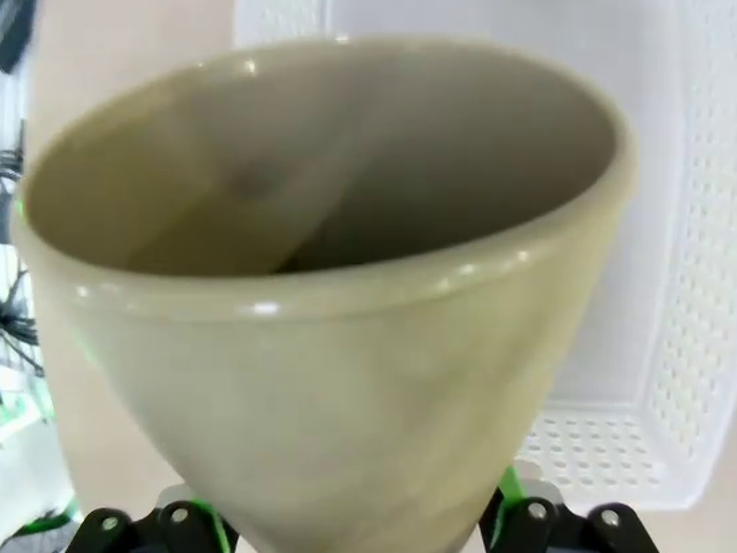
[INFO] additional distance point 127,482 beyond point 640,488 (inches): 5.6
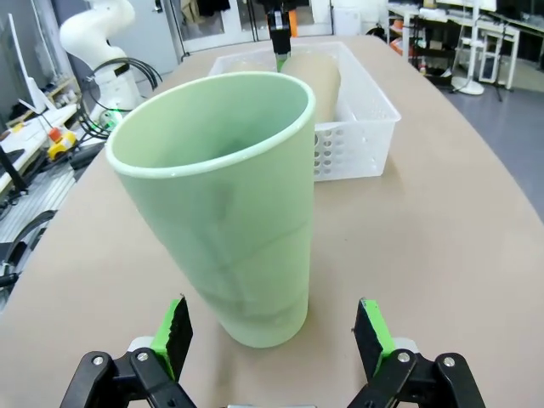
[INFO] additional distance point 167,72 beyond point 399,212 (inches): 135.7
